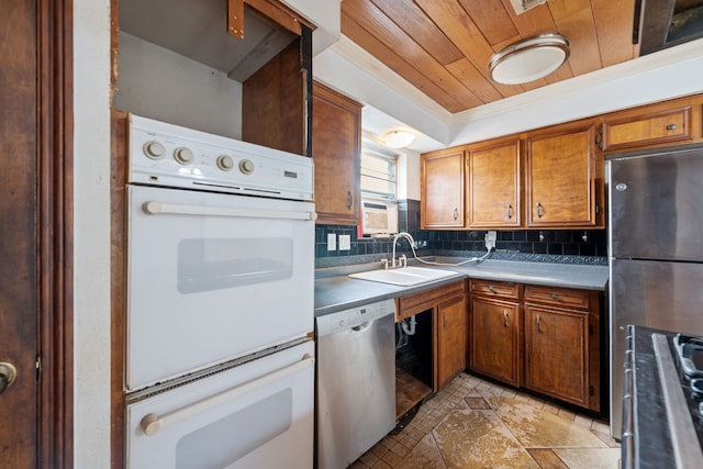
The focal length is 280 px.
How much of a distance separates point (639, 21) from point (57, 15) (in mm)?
1496

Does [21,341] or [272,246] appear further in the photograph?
[272,246]

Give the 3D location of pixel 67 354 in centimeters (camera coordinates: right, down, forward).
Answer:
(-67, 28, 67)

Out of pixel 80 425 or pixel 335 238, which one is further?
pixel 335 238

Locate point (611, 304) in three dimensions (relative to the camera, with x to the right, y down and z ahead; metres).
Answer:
(1.51, 0.41, 1.65)

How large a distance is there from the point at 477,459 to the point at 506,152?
220 centimetres

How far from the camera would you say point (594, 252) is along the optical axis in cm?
225

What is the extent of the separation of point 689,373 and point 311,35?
1622 mm

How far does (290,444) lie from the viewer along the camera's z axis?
107 centimetres

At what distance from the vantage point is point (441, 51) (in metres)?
1.74

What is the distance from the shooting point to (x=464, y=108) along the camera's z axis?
254 cm

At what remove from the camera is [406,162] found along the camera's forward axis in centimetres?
279

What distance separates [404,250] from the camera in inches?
109

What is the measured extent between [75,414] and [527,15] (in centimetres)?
233

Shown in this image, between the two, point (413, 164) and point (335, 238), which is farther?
point (413, 164)

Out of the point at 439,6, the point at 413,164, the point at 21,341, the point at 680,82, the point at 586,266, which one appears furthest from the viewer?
the point at 413,164

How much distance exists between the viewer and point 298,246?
3.67 ft

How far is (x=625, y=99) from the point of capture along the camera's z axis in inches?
75.3

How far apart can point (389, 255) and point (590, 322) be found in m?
1.45

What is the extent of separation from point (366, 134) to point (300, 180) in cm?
140

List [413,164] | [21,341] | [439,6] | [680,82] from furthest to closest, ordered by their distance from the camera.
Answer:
[413,164]
[680,82]
[439,6]
[21,341]

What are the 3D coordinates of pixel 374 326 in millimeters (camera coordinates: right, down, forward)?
(117, 480, 1479)

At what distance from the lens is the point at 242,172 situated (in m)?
0.95
